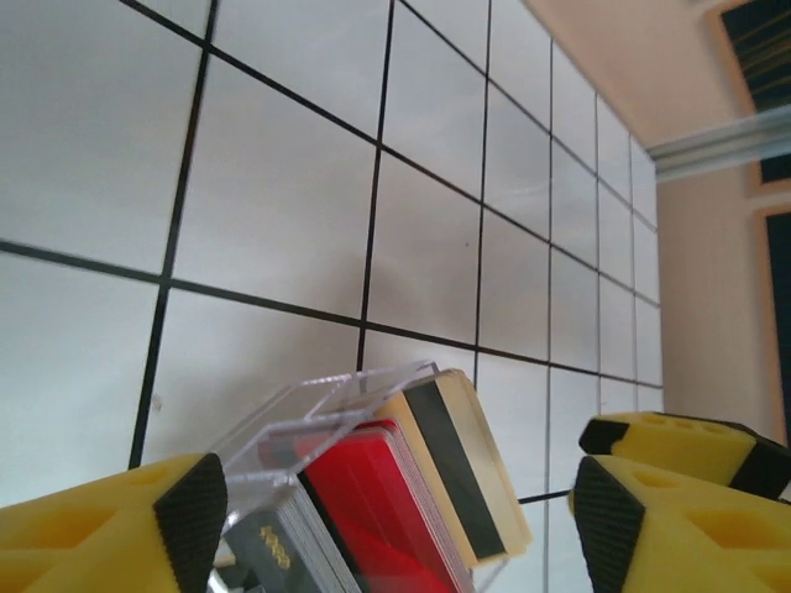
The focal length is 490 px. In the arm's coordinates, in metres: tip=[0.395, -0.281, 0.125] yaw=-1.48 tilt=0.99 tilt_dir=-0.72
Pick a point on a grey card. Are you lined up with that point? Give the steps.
Grey card: pixel (274, 550)
Spot straight below the gripper: (153, 429)
Offset right in the picture ≈ 0.018 m
Offset up in the picture ≈ -0.033 m
Picture right, in the arm's axes = (cos(yaw), sin(yaw)) = (cos(-1.48), sin(-1.48)) = (0.091, -0.996)
Picture up, in the arm's axes = (-sin(yaw), cos(yaw)) = (0.996, 0.091)
Move = offset right * picture right + offset up * picture up = 0.018 * (0.091, -0.996) + (-0.033) * (0.996, 0.091) = (-0.031, -0.021) m
Goal = tip + move = (0.395, -0.281) + (-0.031, -0.021) = (0.364, -0.302) m
Distance to move = sqrt((-0.031)^2 + (-0.021)^2) = 0.037 m
Lined up (within 0.02 m)? 0.037 >= 0.02, so no
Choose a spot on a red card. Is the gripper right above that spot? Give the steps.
Red card: pixel (383, 507)
Spot straight below the gripper: (153, 429)
Offset right in the picture ≈ 0.059 m
Offset up in the picture ≈ -0.026 m
Picture right, in the arm's axes = (cos(yaw), sin(yaw)) = (cos(-1.48), sin(-1.48)) = (0.091, -0.996)
Picture up, in the arm's axes = (-sin(yaw), cos(yaw)) = (0.996, 0.091)
Move = offset right * picture right + offset up * picture up = 0.059 * (0.091, -0.996) + (-0.026) * (0.996, 0.091) = (-0.021, -0.061) m
Goal = tip + move = (0.395, -0.281) + (-0.021, -0.061) = (0.374, -0.342) m
Distance to move = sqrt((-0.021)^2 + (-0.061)^2) = 0.065 m
Lined up (within 0.02 m)? 0.065 >= 0.02, so no
